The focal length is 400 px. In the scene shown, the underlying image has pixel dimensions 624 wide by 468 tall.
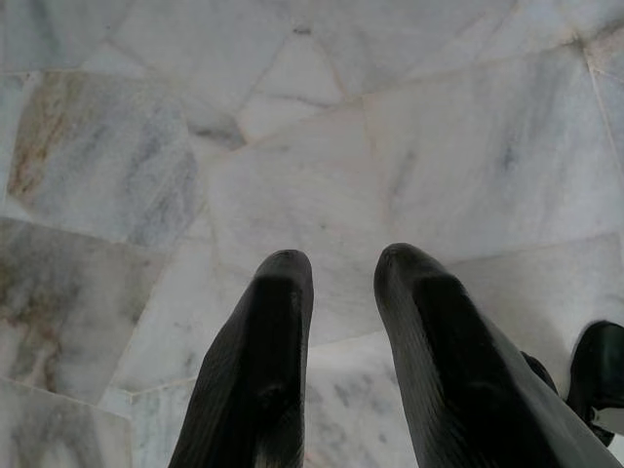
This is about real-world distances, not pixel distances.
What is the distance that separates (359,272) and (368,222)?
0.089 m

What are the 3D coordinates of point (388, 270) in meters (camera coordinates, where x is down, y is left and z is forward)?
(0.008, -0.017, 0.094)

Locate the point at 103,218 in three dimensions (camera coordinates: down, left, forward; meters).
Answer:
(-0.037, 0.427, 0.793)

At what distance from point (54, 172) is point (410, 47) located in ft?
2.482

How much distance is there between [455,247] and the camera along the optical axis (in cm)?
67.4

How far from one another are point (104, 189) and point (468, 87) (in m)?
0.718

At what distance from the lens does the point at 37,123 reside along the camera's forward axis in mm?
843

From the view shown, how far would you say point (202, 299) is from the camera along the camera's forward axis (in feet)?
2.436

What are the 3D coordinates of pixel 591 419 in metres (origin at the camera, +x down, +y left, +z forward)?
(0.286, -0.431, 0.627)

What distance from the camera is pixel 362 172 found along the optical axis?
27.78 inches

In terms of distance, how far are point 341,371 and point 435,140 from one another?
0.434 metres

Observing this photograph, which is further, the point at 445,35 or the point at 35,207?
the point at 35,207

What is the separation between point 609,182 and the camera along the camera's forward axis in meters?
0.642

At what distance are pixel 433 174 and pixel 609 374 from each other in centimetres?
42.0

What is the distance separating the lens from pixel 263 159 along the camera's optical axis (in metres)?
0.736

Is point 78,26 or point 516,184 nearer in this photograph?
point 516,184

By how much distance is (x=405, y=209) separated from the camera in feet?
2.264

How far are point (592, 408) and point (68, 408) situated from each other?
944 mm

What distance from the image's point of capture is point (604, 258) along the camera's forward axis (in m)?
0.639

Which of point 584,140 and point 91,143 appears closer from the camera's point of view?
point 584,140

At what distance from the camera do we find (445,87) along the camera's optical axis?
68.9 cm
